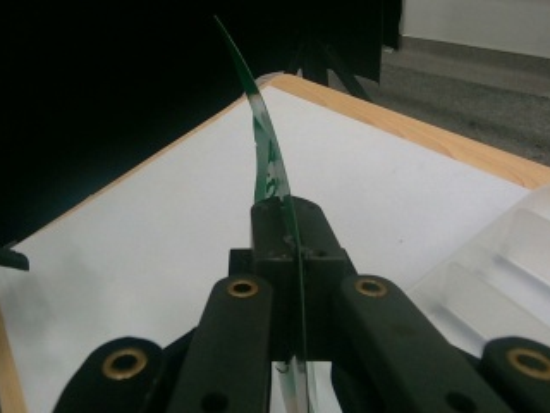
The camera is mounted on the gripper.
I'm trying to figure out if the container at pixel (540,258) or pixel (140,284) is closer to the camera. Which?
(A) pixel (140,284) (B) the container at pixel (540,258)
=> B
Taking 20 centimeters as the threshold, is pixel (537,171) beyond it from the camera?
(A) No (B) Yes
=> B
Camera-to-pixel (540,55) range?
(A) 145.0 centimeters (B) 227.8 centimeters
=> A
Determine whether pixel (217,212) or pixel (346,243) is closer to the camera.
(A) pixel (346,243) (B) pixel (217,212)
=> A
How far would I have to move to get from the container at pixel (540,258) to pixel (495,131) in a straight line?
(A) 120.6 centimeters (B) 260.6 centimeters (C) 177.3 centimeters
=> A
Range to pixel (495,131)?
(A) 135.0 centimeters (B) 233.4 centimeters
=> A
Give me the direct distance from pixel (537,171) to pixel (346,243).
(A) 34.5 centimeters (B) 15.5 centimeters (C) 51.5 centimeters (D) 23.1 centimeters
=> D
